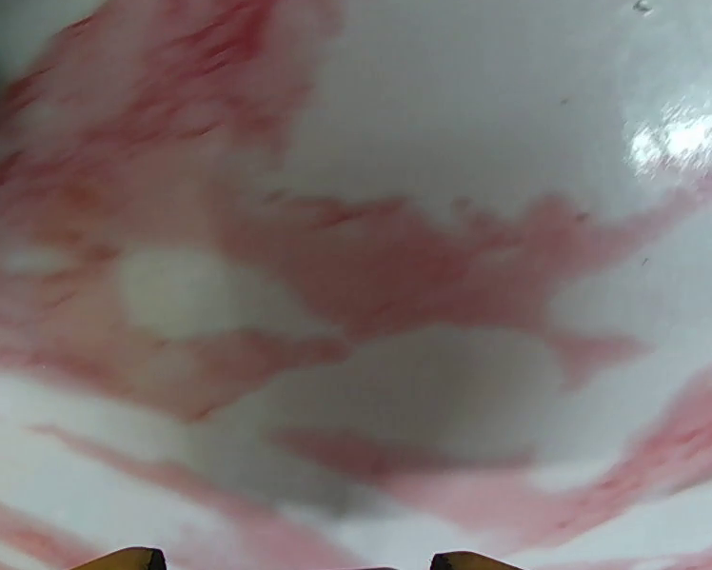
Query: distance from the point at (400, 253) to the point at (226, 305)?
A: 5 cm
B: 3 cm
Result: B
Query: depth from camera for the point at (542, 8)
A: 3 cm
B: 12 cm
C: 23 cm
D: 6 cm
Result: D
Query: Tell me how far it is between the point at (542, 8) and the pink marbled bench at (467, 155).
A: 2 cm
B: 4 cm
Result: A
